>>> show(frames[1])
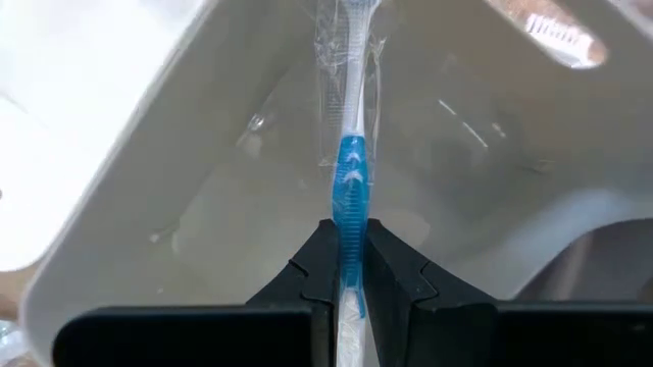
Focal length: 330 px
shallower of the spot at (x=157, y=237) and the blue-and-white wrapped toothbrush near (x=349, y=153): blue-and-white wrapped toothbrush near (x=349, y=153)
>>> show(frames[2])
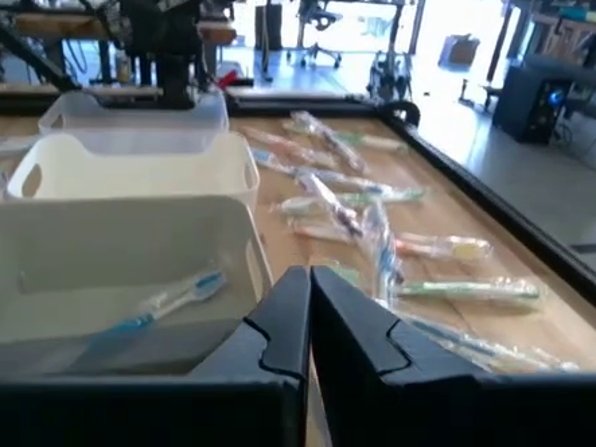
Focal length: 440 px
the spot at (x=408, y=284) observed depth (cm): 38.8
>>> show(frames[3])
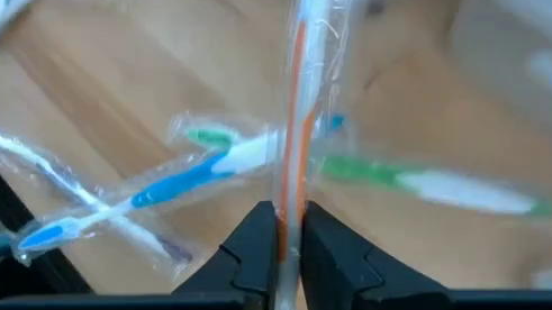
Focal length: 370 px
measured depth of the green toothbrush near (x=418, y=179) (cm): 18.6
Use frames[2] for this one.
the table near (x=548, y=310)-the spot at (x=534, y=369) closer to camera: spot at (x=534, y=369)
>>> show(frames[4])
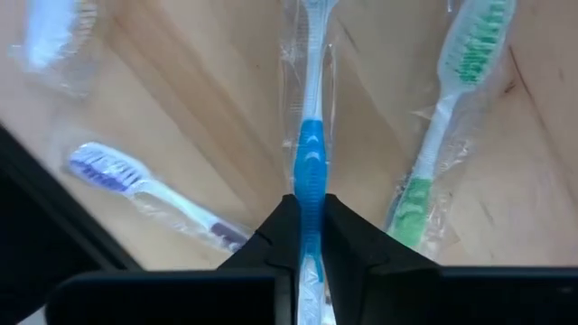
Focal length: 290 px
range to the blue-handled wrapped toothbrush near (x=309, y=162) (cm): 10.1
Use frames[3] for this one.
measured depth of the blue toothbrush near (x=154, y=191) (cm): 19.5
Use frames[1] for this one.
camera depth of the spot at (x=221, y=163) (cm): 17.6
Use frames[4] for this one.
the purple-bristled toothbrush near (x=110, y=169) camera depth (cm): 11.8
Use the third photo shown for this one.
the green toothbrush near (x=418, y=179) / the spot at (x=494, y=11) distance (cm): 9.2
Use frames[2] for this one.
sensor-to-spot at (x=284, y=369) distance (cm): 6.1
